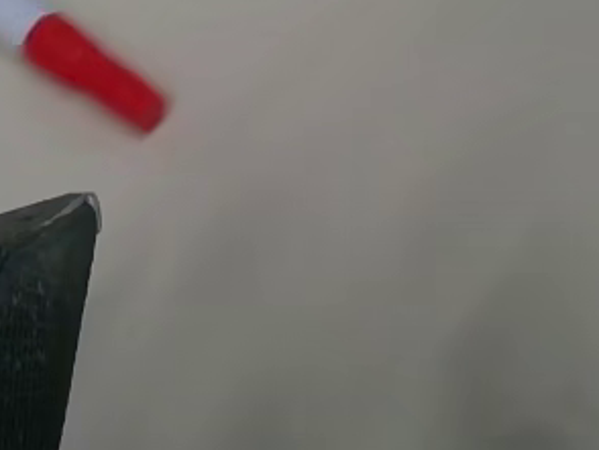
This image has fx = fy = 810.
| distance from camera to the surface at 441,345 | 14.4 cm |
| the surface at 47,143 depth value | 17.4 cm |
| the surface at 17,135 vs the surface at 7,400 closest | the surface at 7,400 |
